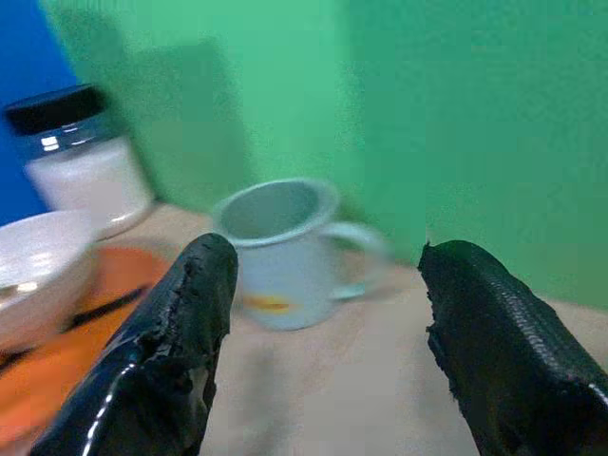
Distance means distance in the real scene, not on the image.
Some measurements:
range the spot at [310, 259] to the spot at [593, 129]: 15.1 cm
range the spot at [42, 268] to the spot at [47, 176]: 11.4 cm
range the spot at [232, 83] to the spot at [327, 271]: 16.5 cm
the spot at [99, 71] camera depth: 40.2 cm
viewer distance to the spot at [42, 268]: 32.9 cm
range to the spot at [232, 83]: 29.5 cm
